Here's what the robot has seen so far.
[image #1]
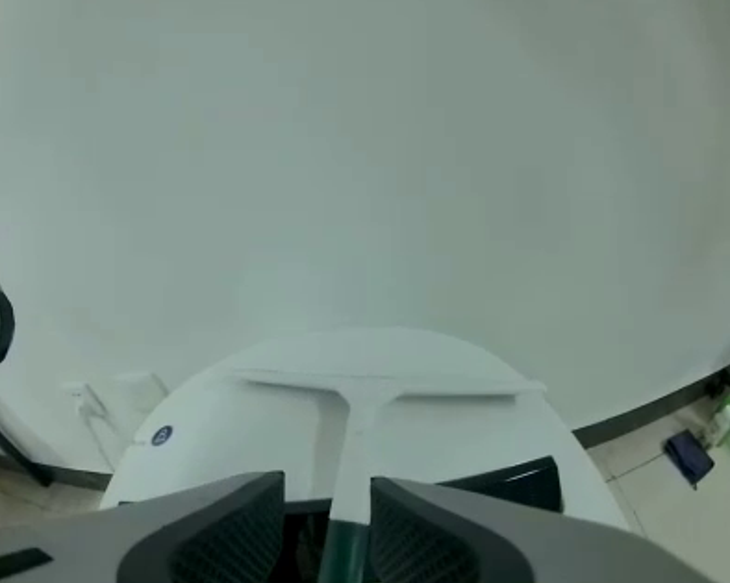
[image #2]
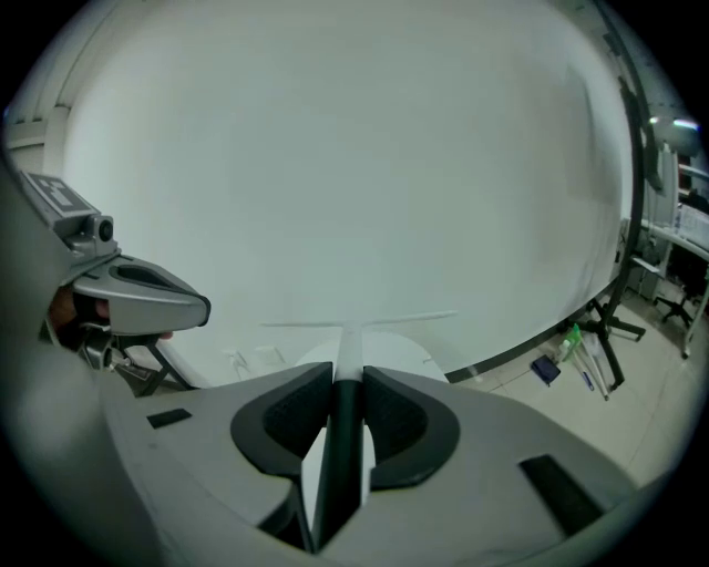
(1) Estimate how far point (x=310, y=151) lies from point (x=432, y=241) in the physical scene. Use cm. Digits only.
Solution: 38.4
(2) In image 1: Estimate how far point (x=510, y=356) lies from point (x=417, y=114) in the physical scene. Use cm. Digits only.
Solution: 36.8
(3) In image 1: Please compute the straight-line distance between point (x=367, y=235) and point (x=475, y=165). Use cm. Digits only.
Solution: 14.8
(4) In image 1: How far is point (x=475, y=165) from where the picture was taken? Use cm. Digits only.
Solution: 30.9
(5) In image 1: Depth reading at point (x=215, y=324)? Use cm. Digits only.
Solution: 35.6
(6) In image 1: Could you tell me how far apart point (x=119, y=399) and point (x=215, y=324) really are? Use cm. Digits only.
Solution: 28.8
